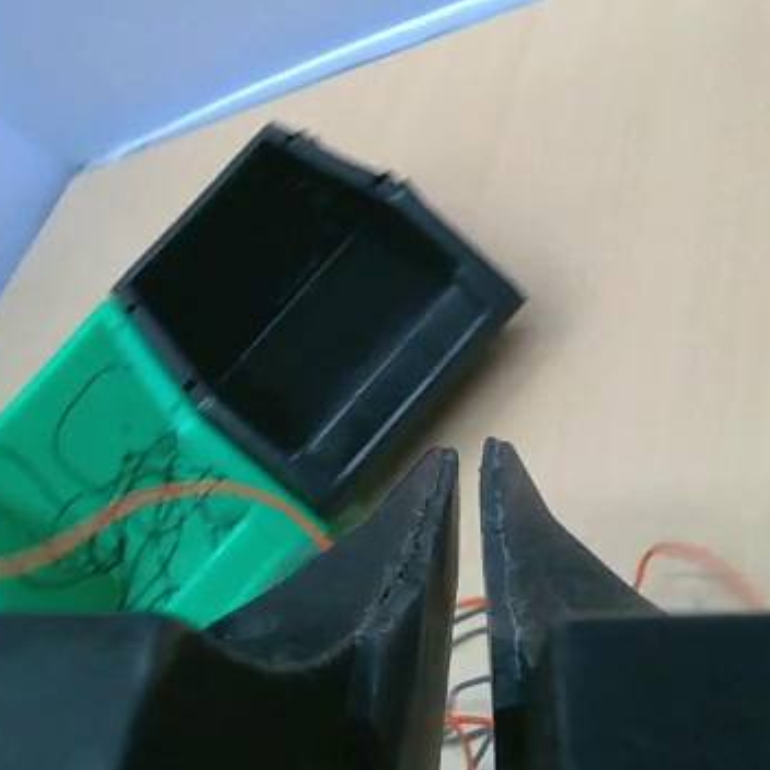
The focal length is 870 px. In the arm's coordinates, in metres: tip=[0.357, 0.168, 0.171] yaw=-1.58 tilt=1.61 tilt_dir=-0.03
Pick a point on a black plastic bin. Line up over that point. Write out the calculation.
Black plastic bin: at (308, 299)
Going straight down, the gripper lands at: (754, 724)
Gap right in the image ≈ -0.191 m
Gap up in the image ≈ 0.256 m
Image right, in the arm's axes = (cos(yaw), sin(yaw)) = (cos(-1.58), sin(-1.58)) = (-0.009, -1.000)
Image up, in the arm's axes = (-sin(yaw), cos(yaw)) = (1.000, -0.009)
Move = gap right × image right + gap up × image up = -0.191 × (-0.009, -1.000) + 0.256 × (1.000, -0.009) = (0.258, 0.189) m
Target = tip + move = (0.357, 0.168) + (0.258, 0.189) = (0.615, 0.357) m
Length of the move = √(0.258² + 0.189²) = 0.320 m
Lined up already (within 0.02 m)? 0.320 ≥ 0.02, so no
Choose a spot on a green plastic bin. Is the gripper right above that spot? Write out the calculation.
Green plastic bin: at (104, 426)
Going straight down, the gripper lands at: (754, 724)
Gap right in the image ≈ -0.284 m
Gap up in the image ≈ 0.183 m
Image right, in the arm's axes = (cos(yaw), sin(yaw)) = (cos(-1.58), sin(-1.58)) = (-0.009, -1.000)
Image up, in the arm's axes = (-sin(yaw), cos(yaw)) = (1.000, -0.009)
Move = gap right × image right + gap up × image up = -0.284 × (-0.009, -1.000) + 0.183 × (1.000, -0.009) = (0.186, 0.282) m
Target = tip + move = (0.357, 0.168) + (0.186, 0.282) = (0.543, 0.450) m
Length of the move = √(0.186² + 0.282²) = 0.338 m
Lined up (within 0.02 m)? 0.338 ≥ 0.02, so no
